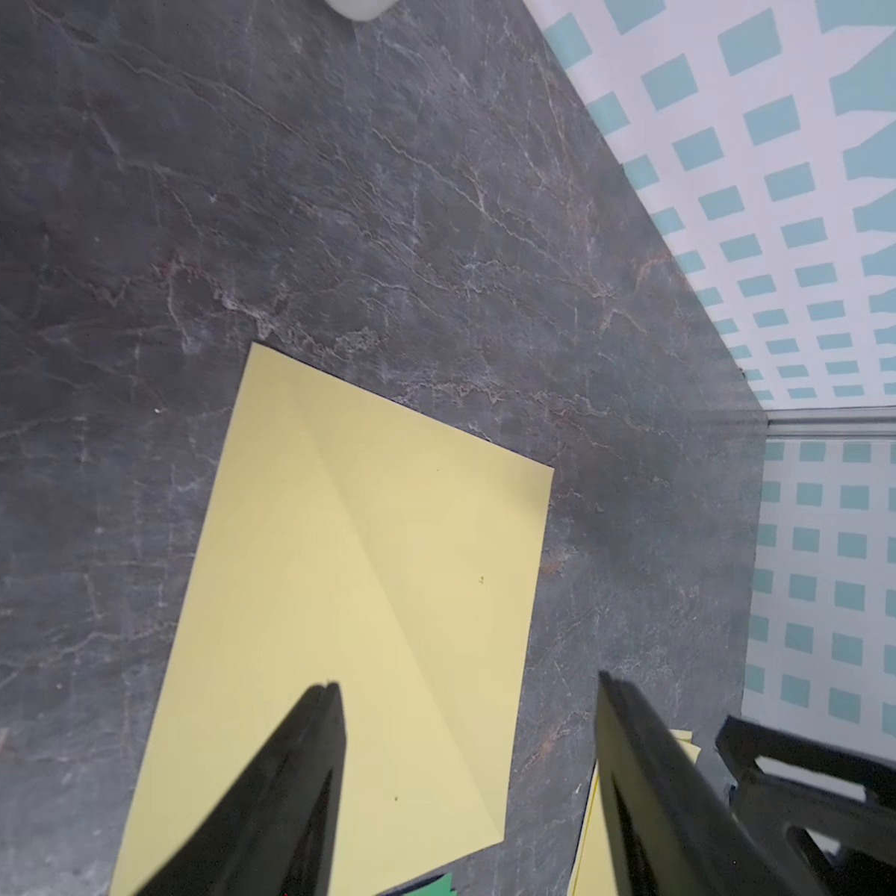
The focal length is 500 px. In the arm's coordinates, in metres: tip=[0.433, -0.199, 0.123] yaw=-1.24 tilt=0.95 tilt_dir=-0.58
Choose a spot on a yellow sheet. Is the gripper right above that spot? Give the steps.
Yellow sheet: at (372, 536)
Going straight down, the gripper lands at: (229, 612)
Error right in the picture ≈ 0.058 m
Error up in the picture ≈ 0.017 m
Picture right, in the arm's axes = (cos(yaw), sin(yaw)) = (cos(-1.24), sin(-1.24)) = (0.325, -0.946)
Picture up, in the arm's axes = (-sin(yaw), cos(yaw)) = (0.946, 0.325)
Move = error right × picture right + error up × picture up = 0.058 × (0.325, -0.946) + 0.017 × (0.946, 0.325) = (0.035, -0.049) m
Goal = tip + move = (0.433, -0.199) + (0.035, -0.049) = (0.468, -0.248) m
Length of the move = √(0.035² + (-0.049)²) = 0.060 m
Lined up (within 0.02 m)? 0.060 ≥ 0.02, so no
